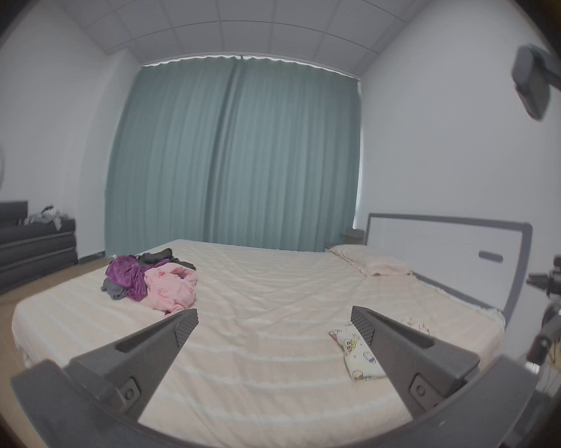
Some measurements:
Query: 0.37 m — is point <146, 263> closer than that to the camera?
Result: No
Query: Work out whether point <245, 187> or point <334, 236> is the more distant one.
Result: Point <334, 236>
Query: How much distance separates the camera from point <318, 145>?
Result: About 1.85 m
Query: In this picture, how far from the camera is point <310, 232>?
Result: About 1.92 m
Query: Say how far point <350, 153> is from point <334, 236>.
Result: About 1.08 m
